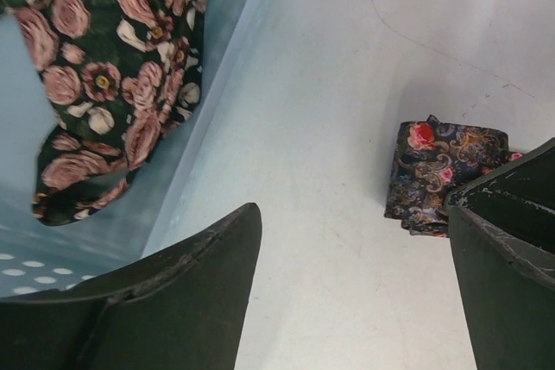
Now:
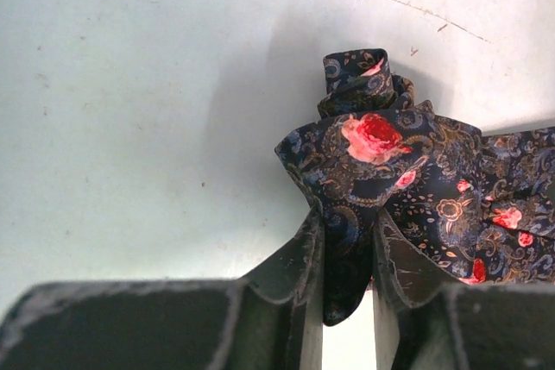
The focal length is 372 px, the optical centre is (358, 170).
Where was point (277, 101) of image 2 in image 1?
[411, 108]
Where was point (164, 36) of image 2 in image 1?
[367, 70]
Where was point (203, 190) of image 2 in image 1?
[369, 144]
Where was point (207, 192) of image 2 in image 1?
[370, 145]
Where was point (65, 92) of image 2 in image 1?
[325, 87]
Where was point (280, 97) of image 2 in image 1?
[412, 107]
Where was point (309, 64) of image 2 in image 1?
[429, 93]
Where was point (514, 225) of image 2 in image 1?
hidden
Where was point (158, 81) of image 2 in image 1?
[361, 89]
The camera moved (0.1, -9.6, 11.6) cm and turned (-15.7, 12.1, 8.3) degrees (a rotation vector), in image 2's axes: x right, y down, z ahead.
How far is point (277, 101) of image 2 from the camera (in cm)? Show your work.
Same point in image 1: (411, 108)
Lens distortion: small
Without the rotation = (411, 108) rotated by (15.7, -12.1, -8.3) degrees = (315, -6)
Shift in y = -6 − 101 = -107 px
Pixels from centre = -6 − 170 = -176 px
Depth = (focal length × move down − pixels from centre × move ahead) / shift = (372 × (-9.6) − (-176) × 11.6) / (-107) = (-3571.2 − (-2041.6)) / (-107) = -1529.6 / (-107) = 14.3 cm
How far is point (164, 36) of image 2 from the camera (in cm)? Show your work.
Same point in image 1: (367, 70)
Lens distortion: small
Without the rotation = (367, 70) rotated by (15.7, -12.1, -8.3) degrees = (258, -49)
Shift in x = 258 − 164 = 94 px
Pixels from centre = 258 − 358 = -100 px
Depth = (focal length × move right − pixels from centre × move ahead) / shift = (372 × 0.1 − (-100) × 11.6) / 94 = (37.2 − (-1160)) / 94 = 1197.2 / 94 = 12.7 cm
